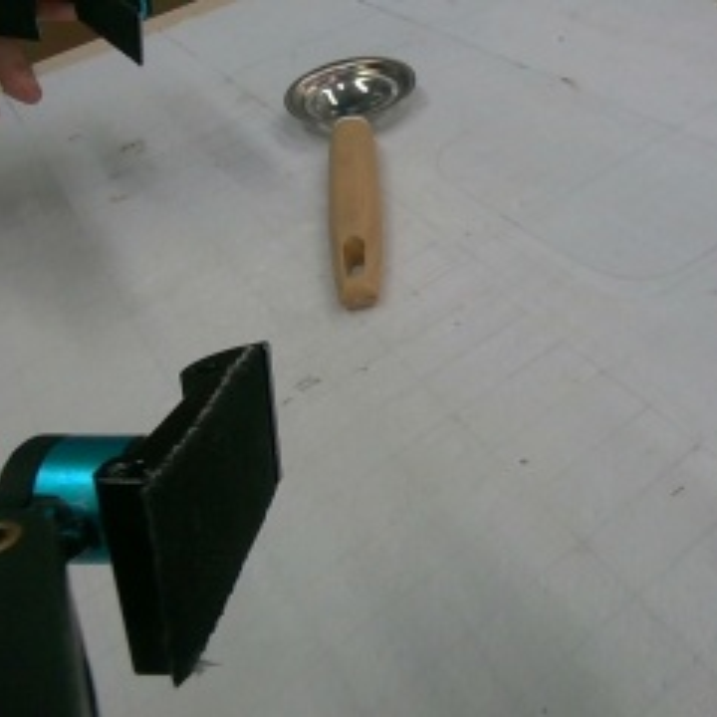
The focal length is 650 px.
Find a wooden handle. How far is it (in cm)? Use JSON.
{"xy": [354, 150], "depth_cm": 30.3}
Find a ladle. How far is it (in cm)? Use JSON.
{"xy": [348, 91], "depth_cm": 36.6}
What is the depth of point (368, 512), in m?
0.194
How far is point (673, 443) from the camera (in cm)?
19.4
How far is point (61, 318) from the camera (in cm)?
28.1
